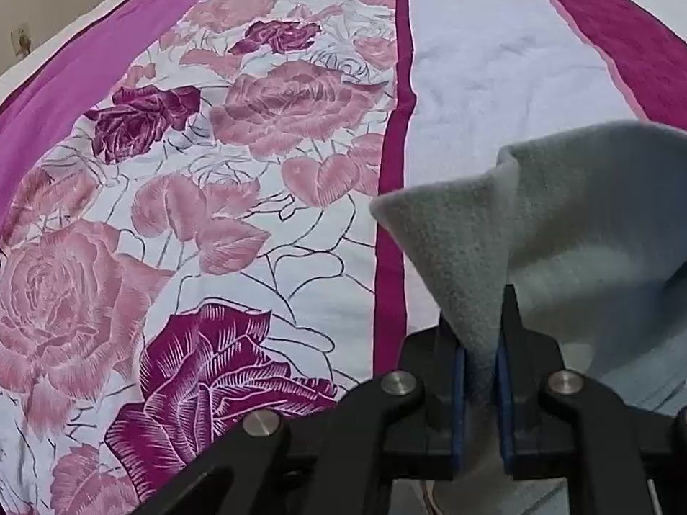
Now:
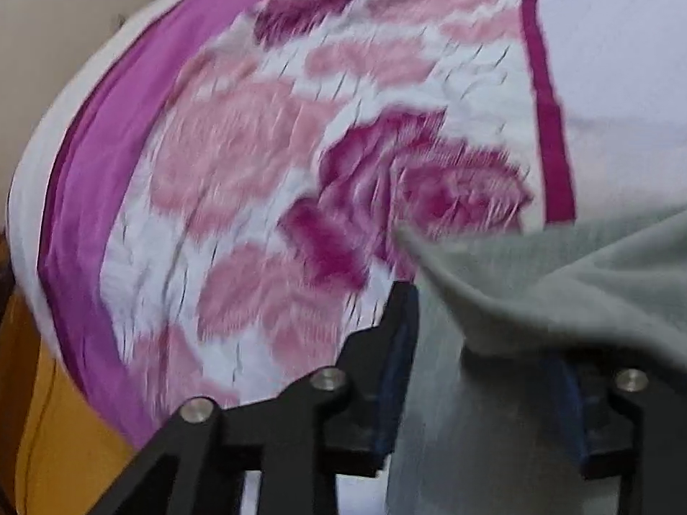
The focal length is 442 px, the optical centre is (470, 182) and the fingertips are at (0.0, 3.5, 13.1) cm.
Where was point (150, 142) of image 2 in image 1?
out of view
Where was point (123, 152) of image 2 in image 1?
out of view
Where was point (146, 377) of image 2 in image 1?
out of view
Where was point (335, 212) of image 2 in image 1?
[161, 424]
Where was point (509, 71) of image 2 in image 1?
[352, 252]
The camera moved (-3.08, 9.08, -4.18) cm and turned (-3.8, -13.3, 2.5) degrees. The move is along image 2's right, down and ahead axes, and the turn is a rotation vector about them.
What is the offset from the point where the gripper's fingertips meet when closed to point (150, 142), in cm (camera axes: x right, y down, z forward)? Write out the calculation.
Match in image 1: out of view, so can't triangulate
Estimated depth ≈ 24.0 cm
Right of the camera ≈ -21.7 cm
Down from the camera ≈ -2.7 cm
From the fingertips = (right, down, depth) - fingertips = (-21.7, -2.7, 24.0) - (0.0, 3.5, 13.1) = (-21.7, -6.2, 10.9) cm
If I closed now, would that point be between the fingertips? no
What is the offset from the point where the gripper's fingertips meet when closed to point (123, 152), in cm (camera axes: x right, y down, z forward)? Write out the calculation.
Match in image 1: out of view, so can't triangulate
Estimated depth ≈ 23.0 cm
Right of the camera ≈ -23.5 cm
Down from the camera ≈ -2.0 cm
From the fingertips = (right, down, depth) - fingertips = (-23.5, -2.0, 23.0) - (0.0, 3.5, 13.1) = (-23.5, -5.5, 9.9) cm
If I closed now, would that point be between the fingertips? no
